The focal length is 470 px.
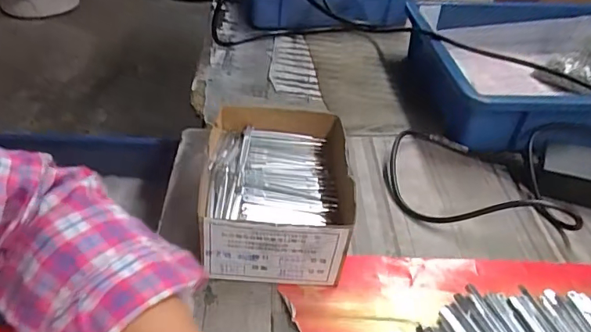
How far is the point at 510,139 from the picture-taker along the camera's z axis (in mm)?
529

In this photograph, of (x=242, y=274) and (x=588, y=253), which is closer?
(x=242, y=274)

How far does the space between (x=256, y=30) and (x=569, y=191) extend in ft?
1.61

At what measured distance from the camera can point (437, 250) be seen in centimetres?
43.0

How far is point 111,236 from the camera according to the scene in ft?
0.84

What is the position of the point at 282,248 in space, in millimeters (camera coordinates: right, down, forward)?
(-11, 63, 353)

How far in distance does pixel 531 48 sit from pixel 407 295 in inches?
19.35

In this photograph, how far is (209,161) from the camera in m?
0.40

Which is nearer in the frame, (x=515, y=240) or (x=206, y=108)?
(x=515, y=240)

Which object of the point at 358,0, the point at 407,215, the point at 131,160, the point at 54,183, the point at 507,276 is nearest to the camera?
the point at 54,183

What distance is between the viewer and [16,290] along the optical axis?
0.24 m

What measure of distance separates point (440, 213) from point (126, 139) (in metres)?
0.44

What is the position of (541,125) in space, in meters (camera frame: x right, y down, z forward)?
(0.257, -0.042, 0.510)

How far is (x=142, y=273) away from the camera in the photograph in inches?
9.66

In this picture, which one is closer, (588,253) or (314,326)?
(314,326)

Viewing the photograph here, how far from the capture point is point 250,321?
0.35 meters

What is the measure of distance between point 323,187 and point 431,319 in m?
0.15

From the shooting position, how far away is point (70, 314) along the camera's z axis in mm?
230

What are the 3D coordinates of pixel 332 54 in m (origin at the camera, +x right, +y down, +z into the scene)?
(0.053, -0.164, 0.713)

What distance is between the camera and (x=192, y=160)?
491 mm

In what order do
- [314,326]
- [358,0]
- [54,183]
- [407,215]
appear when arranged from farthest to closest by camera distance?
1. [358,0]
2. [407,215]
3. [314,326]
4. [54,183]

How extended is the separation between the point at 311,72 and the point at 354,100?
0.09m

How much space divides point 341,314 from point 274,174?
146 mm
